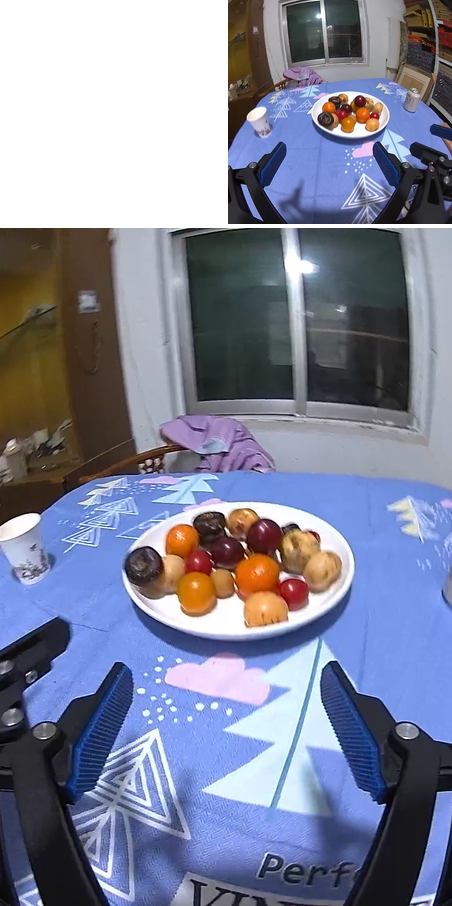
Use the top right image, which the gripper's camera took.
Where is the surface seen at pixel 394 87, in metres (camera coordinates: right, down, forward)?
(0.336, -0.146, 0.573)

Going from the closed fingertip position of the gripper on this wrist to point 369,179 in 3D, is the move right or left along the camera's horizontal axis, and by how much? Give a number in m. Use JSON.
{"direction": "right", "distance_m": 0.079}

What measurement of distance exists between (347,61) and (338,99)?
1253 millimetres

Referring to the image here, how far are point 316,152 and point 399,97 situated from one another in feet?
1.540

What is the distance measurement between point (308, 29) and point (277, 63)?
2.098ft

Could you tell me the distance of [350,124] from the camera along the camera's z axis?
0.923 feet

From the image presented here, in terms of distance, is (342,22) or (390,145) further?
(342,22)

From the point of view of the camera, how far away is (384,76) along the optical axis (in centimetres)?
150.1

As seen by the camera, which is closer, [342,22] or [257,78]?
[257,78]

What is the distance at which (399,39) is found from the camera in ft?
3.677

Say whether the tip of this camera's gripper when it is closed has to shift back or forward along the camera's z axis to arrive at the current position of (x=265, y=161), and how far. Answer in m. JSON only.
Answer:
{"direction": "back", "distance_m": 0.065}

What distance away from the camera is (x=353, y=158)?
23.4cm

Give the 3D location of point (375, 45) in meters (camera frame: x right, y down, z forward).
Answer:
(0.522, -0.923, 1.212)

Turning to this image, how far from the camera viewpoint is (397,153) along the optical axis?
235 millimetres

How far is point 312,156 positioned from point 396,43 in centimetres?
171.6

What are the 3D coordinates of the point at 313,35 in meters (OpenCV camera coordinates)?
(-0.332, -1.053, 1.138)

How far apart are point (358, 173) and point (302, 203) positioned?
13.5 cm

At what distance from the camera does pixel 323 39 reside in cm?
118.5

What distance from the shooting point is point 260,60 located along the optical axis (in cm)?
88.2

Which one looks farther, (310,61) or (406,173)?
(310,61)

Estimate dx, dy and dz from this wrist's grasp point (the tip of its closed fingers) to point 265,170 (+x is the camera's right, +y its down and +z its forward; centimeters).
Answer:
(-4.1, 0.7, -7.4)

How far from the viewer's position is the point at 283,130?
30.7 centimetres

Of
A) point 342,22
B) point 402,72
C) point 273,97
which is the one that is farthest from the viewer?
point 402,72

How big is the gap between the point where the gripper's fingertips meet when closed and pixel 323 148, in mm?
144

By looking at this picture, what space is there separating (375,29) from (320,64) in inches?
37.27

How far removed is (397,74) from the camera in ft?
4.791

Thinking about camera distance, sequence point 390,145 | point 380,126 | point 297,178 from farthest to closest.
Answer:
1. point 380,126
2. point 390,145
3. point 297,178
